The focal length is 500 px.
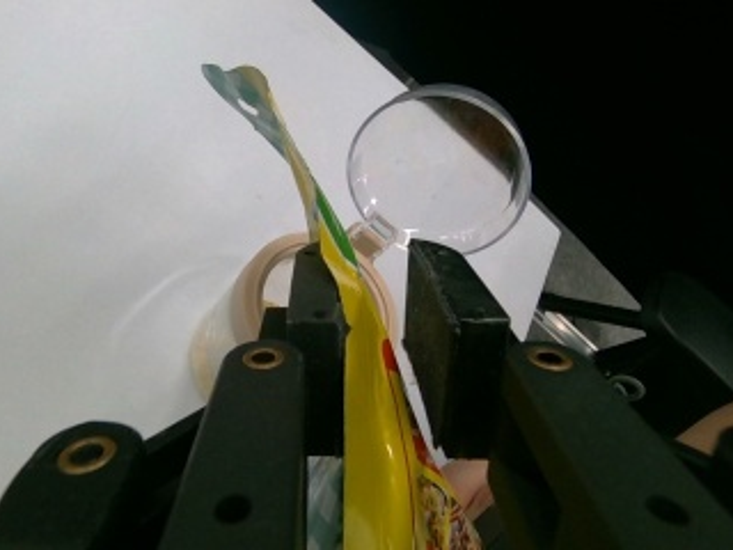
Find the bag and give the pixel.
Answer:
(379, 457)

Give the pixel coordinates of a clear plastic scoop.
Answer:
(440, 166)

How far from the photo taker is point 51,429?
230mm

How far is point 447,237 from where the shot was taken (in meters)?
0.237

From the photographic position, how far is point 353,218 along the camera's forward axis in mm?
385

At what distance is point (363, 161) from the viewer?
8.86 inches

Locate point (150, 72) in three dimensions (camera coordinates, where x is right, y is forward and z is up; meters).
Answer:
(-0.153, 0.339, 0.144)

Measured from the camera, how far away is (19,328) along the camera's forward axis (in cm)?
23.9

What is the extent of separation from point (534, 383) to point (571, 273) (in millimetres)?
1648

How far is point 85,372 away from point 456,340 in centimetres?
23.6

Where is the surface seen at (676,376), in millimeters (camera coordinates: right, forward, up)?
(246, 415, -81)

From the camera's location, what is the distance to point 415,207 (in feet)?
0.780

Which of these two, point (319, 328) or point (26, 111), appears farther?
point (26, 111)

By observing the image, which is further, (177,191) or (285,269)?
(177,191)

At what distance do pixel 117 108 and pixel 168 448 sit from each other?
313 mm

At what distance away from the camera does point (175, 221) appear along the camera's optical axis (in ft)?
1.006

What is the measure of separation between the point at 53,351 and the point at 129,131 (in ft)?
0.495

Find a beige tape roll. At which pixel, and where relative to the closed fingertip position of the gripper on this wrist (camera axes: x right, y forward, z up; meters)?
(246, 285), offset (-0.053, 0.101, -0.002)

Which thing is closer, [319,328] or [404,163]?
[319,328]

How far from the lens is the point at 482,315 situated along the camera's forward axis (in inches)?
3.19
